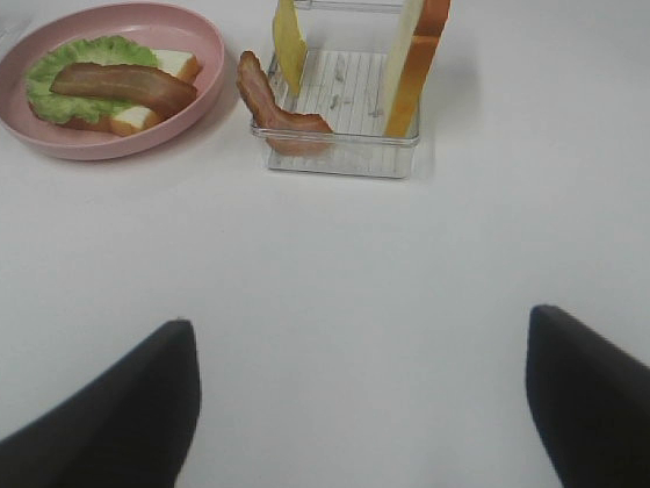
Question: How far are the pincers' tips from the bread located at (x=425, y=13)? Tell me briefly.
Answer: The bread located at (x=425, y=13) is 13.4 in away.

